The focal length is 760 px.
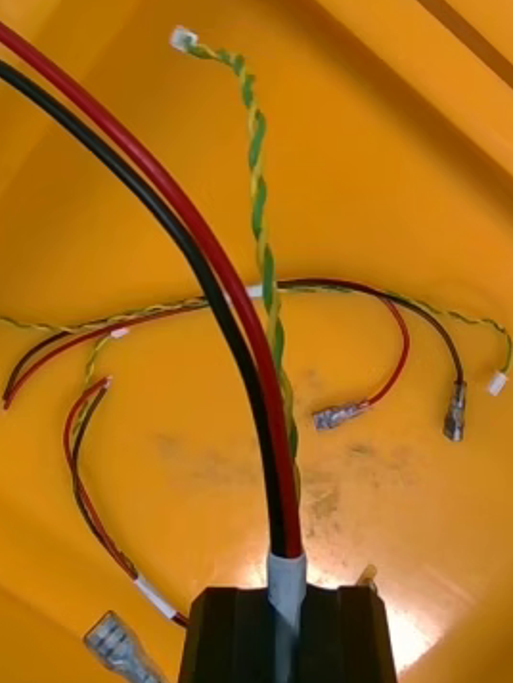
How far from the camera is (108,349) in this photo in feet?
0.93

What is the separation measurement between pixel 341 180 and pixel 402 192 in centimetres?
2.1

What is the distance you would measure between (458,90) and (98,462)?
203mm

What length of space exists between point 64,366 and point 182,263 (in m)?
0.06

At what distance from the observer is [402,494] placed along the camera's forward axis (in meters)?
0.30

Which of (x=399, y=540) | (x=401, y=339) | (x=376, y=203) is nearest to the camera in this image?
(x=376, y=203)

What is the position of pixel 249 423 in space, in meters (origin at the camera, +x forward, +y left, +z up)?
(0.292, 0.002, -0.030)

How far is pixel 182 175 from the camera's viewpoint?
25.1cm

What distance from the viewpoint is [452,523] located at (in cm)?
30.5

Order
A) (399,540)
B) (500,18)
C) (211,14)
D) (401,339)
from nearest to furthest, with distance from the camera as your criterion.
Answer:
(500,18) → (211,14) → (401,339) → (399,540)

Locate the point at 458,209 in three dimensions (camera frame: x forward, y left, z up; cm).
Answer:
(24.7, -6.8, 4.4)

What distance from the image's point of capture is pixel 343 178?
24.6 centimetres

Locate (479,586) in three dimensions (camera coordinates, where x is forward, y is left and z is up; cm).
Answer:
(31.8, -9.1, -9.9)

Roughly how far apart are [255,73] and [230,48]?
0.44 inches

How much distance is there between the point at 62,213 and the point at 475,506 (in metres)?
0.19

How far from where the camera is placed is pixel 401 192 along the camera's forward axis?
0.25 m

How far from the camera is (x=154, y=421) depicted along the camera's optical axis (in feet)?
0.97

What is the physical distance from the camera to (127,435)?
0.983 feet

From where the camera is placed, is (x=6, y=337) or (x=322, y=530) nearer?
(x=6, y=337)

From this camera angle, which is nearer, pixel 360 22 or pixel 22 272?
pixel 360 22

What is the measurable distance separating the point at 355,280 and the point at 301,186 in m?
0.04

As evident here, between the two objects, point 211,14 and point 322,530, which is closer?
point 211,14

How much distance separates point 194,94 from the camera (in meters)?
0.24
